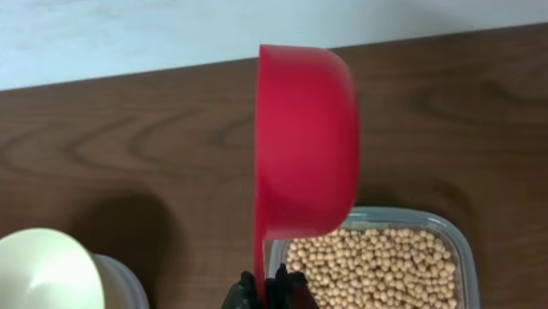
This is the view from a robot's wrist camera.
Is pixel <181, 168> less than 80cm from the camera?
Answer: Yes
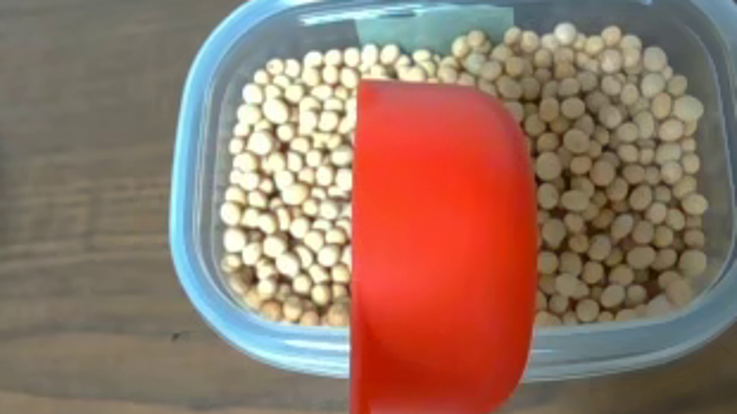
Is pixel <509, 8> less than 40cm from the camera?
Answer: Yes
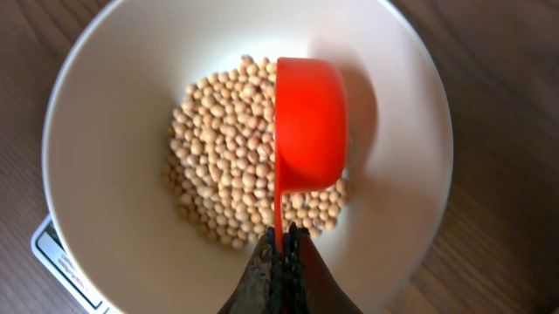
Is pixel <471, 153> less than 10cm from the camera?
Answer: No
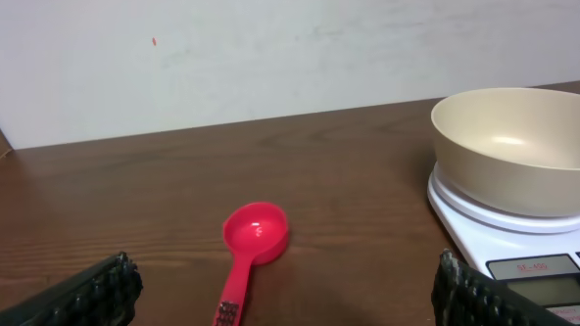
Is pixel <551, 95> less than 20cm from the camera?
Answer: No
